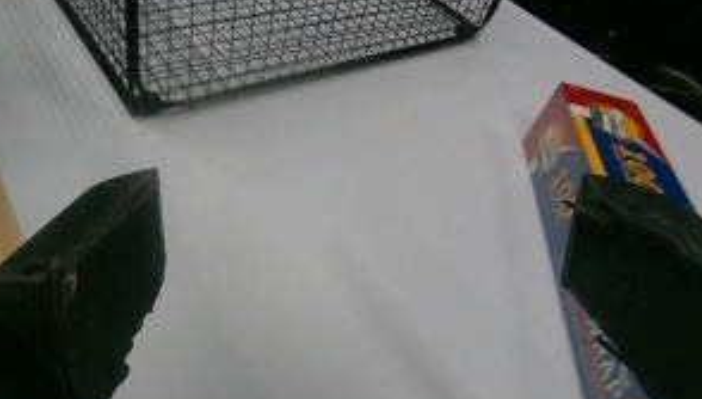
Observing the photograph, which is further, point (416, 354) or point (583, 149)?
point (583, 149)

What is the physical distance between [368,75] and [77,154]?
212 millimetres

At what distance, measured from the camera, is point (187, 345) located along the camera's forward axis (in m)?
0.215

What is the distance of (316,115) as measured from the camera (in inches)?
13.42

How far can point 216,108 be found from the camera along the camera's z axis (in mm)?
321

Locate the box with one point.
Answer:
(602, 163)

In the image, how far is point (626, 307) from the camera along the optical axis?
0.265 ft

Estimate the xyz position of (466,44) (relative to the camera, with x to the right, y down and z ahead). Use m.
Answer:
(0.101, -0.137, 0.460)

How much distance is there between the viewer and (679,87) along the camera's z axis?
172.3 centimetres

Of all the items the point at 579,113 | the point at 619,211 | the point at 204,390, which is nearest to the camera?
the point at 619,211

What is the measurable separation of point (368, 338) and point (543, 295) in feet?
0.343

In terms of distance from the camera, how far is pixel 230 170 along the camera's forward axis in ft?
0.944

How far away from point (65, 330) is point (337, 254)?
0.693 feet

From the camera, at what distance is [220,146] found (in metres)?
0.299

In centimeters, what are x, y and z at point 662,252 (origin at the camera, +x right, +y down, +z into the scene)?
(4.2, 0.7, 7.3)

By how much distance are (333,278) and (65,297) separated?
20.1 cm

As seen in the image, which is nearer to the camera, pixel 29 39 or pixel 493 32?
pixel 29 39

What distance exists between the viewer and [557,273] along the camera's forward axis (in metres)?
0.298
